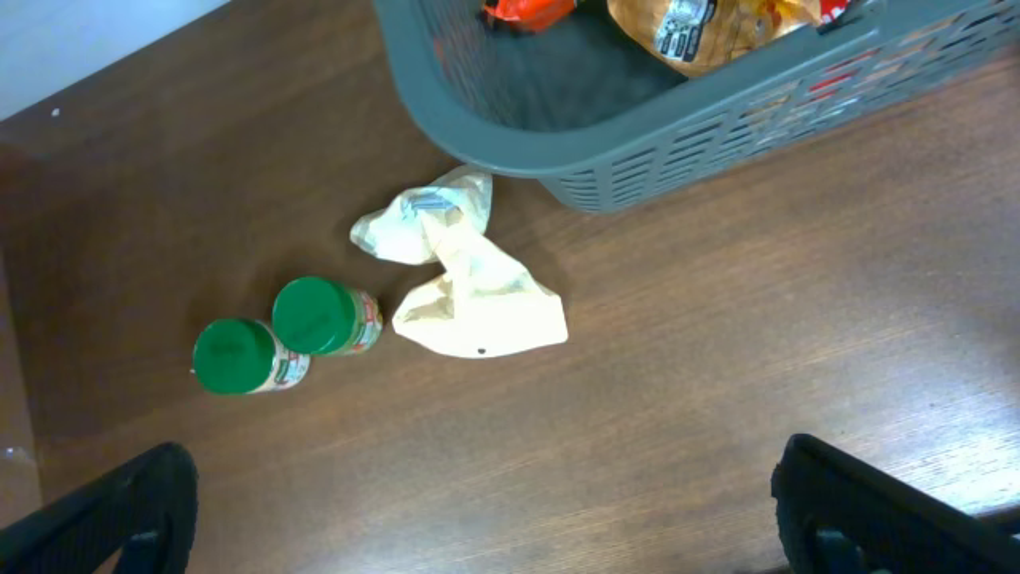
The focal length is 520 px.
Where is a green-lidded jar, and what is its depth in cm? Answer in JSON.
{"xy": [327, 319], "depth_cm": 43.1}
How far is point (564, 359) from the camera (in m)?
0.47
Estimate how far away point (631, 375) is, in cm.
45.4
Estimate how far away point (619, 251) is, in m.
0.47
